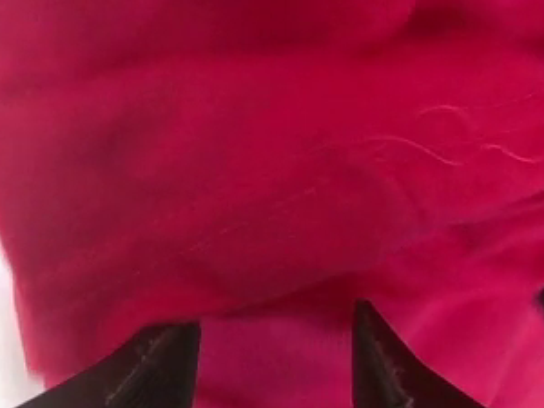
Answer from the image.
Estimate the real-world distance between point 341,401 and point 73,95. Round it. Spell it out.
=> Nine centimetres
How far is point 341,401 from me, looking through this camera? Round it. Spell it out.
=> Seventeen centimetres
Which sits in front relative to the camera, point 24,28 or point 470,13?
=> Point 24,28
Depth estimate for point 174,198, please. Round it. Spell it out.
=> Thirteen centimetres
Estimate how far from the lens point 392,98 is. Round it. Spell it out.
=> Thirteen centimetres
